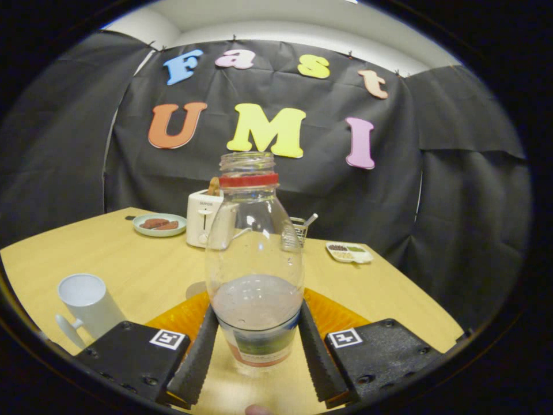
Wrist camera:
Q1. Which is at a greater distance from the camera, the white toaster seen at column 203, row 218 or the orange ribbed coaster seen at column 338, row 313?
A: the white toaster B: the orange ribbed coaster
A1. A

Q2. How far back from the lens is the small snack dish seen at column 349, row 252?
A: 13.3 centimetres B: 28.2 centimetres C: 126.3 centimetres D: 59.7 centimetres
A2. D

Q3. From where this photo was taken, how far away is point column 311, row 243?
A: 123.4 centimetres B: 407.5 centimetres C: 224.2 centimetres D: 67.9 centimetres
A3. D

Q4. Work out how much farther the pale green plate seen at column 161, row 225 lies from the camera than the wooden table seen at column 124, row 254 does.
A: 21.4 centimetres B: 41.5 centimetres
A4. A

